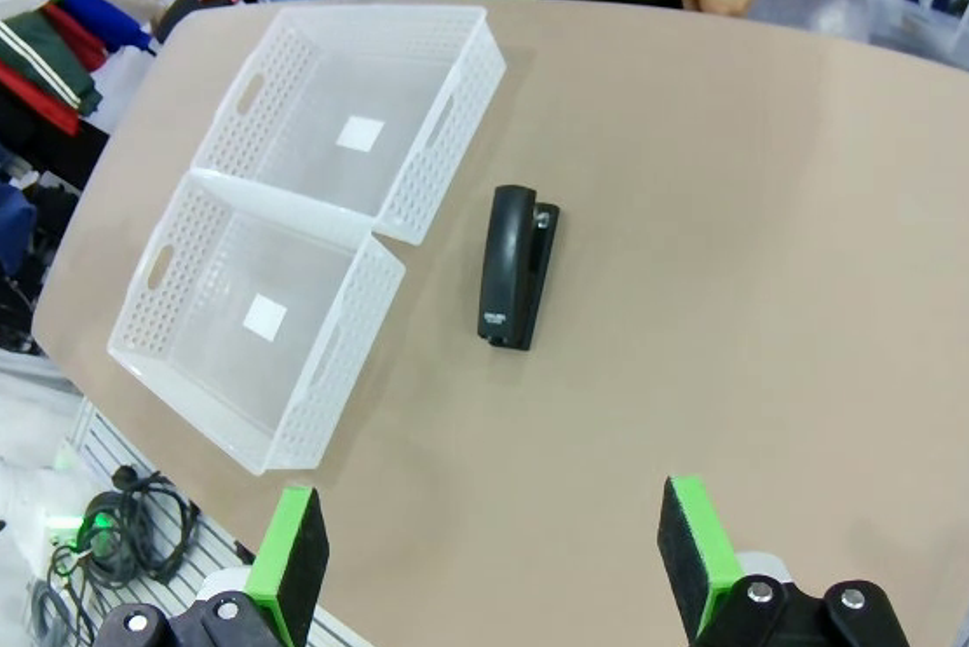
How long is the stapler at (513, 264) at its longest point, in centimeters? Number only. 11
Order the baskets at (206, 360) and the stapler at (513, 264) by distance to the camera: which is closest? stapler
